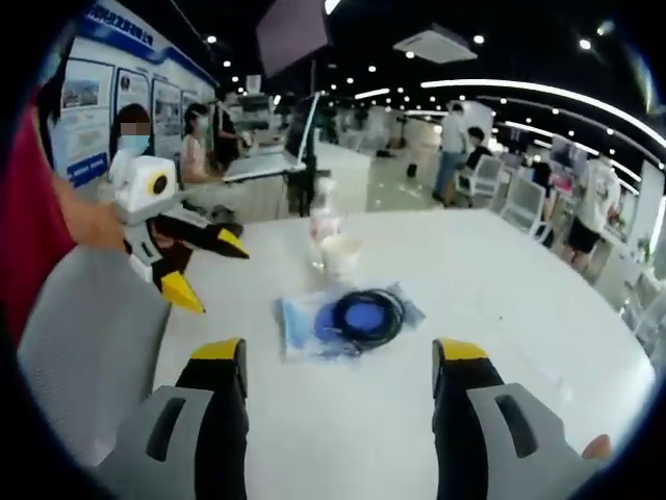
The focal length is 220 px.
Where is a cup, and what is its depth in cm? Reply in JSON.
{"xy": [340, 250], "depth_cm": 37.4}
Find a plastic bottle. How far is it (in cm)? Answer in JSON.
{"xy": [325, 219], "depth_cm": 39.5}
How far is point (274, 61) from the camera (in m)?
0.637
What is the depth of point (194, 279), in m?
0.382
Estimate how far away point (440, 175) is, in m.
3.204
